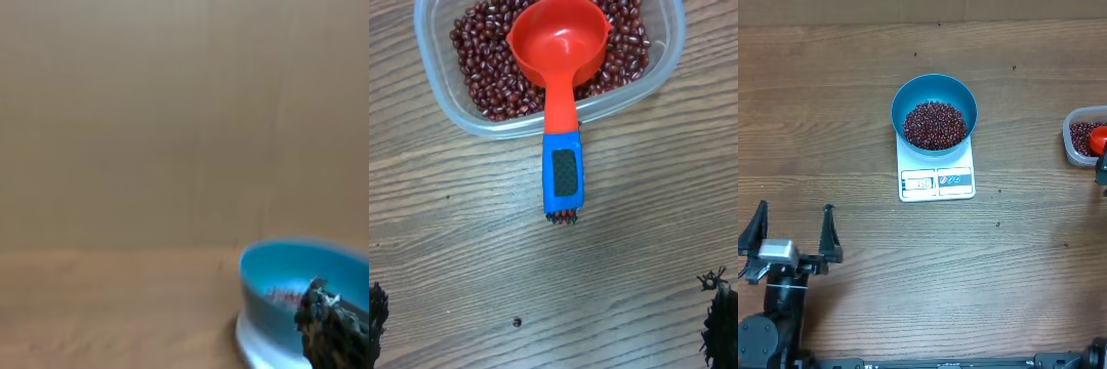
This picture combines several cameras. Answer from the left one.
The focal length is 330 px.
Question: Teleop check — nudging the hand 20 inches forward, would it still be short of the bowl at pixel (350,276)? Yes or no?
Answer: No.

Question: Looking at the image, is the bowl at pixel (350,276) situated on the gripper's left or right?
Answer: Right.

